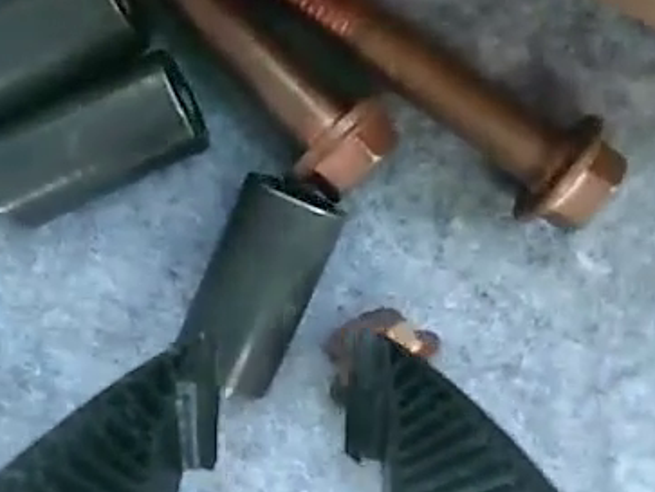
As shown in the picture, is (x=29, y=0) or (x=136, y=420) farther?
(x=29, y=0)

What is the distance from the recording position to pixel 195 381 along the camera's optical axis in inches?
4.42

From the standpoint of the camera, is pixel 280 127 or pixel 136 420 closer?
pixel 136 420

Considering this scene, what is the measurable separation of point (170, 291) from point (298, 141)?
0.121ft

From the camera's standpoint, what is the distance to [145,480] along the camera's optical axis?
0.097m

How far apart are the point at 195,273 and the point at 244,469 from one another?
3.8cm

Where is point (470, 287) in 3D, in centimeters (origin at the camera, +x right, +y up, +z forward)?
(2.5, -0.7, 14.6)

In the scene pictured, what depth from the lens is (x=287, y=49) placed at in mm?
135

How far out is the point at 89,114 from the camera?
0.427 ft

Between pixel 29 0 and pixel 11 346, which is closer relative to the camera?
pixel 29 0

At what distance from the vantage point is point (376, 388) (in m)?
0.115

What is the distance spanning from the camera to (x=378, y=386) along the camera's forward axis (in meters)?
0.116

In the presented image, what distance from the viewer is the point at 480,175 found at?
0.142 metres

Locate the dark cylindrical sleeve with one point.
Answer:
(262, 276)

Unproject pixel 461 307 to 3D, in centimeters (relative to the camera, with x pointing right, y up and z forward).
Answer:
(2.4, -1.1, 14.6)

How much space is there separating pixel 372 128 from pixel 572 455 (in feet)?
0.230

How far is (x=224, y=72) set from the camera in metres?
0.141

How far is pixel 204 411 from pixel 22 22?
0.069m
